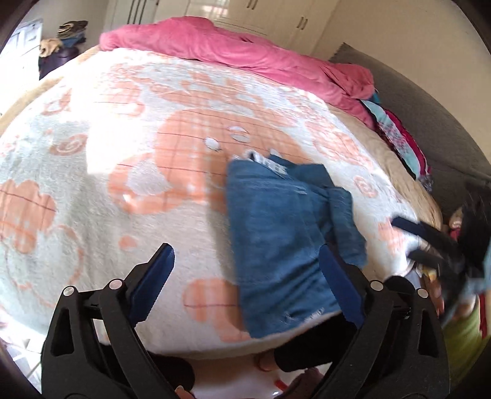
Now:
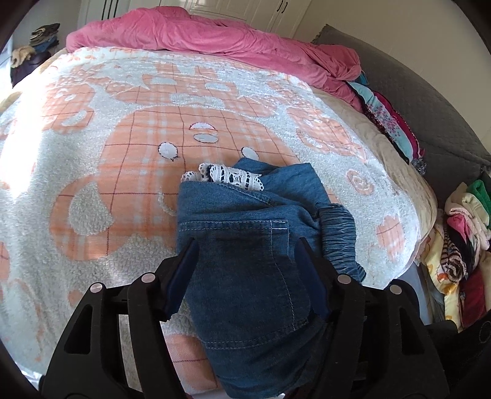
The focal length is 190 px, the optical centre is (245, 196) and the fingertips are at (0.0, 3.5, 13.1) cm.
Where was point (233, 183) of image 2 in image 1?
[268, 166]
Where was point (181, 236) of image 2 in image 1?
[233, 195]
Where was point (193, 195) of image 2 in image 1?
[241, 168]
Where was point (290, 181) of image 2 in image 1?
[307, 175]
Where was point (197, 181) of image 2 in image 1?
[244, 160]
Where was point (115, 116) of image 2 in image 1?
[164, 111]
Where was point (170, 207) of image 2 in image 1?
[217, 183]
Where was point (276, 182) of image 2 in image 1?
[296, 173]
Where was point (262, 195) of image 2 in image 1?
[288, 177]
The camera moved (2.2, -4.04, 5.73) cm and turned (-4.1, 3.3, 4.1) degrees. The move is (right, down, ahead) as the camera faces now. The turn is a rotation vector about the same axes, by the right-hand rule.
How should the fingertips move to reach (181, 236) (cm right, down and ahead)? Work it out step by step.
Match in image 1: (233, 195)
Lens distortion: small
Corrected for the turn = (233, 195) rotated by (4.1, -3.3, -4.1) degrees = (221, 183)
Parallax in y = 183 - 236 = -53 px
Pixels from centre = 183 - 196 = -13 px
Depth = (focal length * move down - pixels from centre * move ahead) / parallax = (190 * (-4.04) - (-13) * 5.73) / (-53) = (-767.6 - (-74.49)) / (-53) = -693.11 / (-53) = 13.1 cm
Right of the camera ~ -4.7 cm
Down from the camera ~ 2.9 cm
Offset = (right, down, depth) - fingertips = (-4.7, 2.9, 13.1) - (0.0, 3.5, 13.1) = (-4.7, -0.6, 0.0) cm
Between the fingers? maybe
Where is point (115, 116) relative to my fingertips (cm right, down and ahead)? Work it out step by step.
Match in image 1: (164, 111)
Lens distortion: too large to triangulate
Estimated depth ~ 21.6 cm
Right of the camera ~ -19.5 cm
Down from the camera ~ -12.0 cm
Offset = (right, down, depth) - fingertips = (-19.5, -12.0, 21.6) - (0.0, 3.5, 13.1) = (-19.5, -15.5, 8.5) cm
Between the fingers? no
